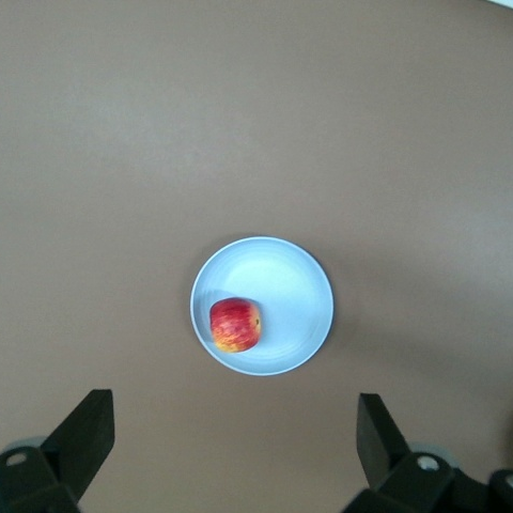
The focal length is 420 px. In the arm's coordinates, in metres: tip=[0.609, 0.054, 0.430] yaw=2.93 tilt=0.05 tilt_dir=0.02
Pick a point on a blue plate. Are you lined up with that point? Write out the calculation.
Blue plate: at (269, 271)
Spot straight below the gripper: (269, 274)
Error right in the image ≈ 0.000 m
Error up in the image ≈ 0.004 m
Image right, in the arm's axes = (cos(yaw), sin(yaw)) = (cos(2.93), sin(2.93)) = (-0.978, 0.210)
Image up, in the arm's axes = (-sin(yaw), cos(yaw)) = (-0.210, -0.978)
Move = error right × image right + error up × image up = 0.000 × (-0.978, 0.210) + 0.004 × (-0.210, -0.978) = (-0.001, -0.004) m
New position = tip + move = (0.609, 0.054) + (-0.001, -0.004) = (0.608, 0.050) m
Distance to move = √((-0.001)² + (-0.004)²) = 0.004 m
Lined up (within 0.02 m)? 0.004 < 0.02, so yes
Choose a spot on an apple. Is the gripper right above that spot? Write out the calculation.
Apple: at (235, 317)
Spot straight below the gripper: (269, 274)
Error right in the image ≈ -0.044 m
Error up in the image ≈ -0.048 m
Image right, in the arm's axes = (cos(yaw), sin(yaw)) = (cos(2.93), sin(2.93)) = (-0.978, 0.210)
Image up, in the arm's axes = (-sin(yaw), cos(yaw)) = (-0.210, -0.978)
Move = error right × image right + error up × image up = -0.044 × (-0.978, 0.210) + (-0.048) × (-0.210, -0.978) = (0.053, 0.038) m
New position = tip + move = (0.609, 0.054) + (0.053, 0.038) = (0.662, 0.092) m
Distance to move = √(0.053² + 0.038²) = 0.065 m
Lined up (within 0.02 m)? 0.065 ≥ 0.02, so no
